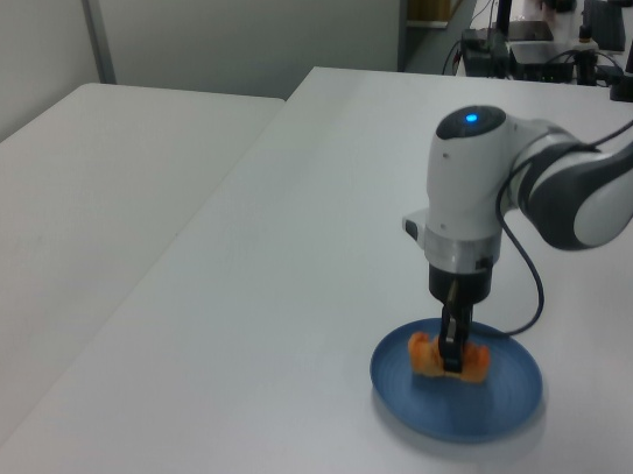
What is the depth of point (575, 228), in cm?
70.6
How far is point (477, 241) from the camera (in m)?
0.79
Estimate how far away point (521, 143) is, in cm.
76.9
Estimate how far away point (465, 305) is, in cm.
85.3
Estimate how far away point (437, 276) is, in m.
0.85
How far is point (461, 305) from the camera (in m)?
0.85
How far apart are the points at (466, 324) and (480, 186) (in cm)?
20.7
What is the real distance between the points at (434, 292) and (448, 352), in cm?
7.6
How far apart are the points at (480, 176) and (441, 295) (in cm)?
17.2
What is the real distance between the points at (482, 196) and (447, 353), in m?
0.22
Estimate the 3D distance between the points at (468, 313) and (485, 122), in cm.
25.6
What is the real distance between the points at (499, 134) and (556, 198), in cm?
8.8
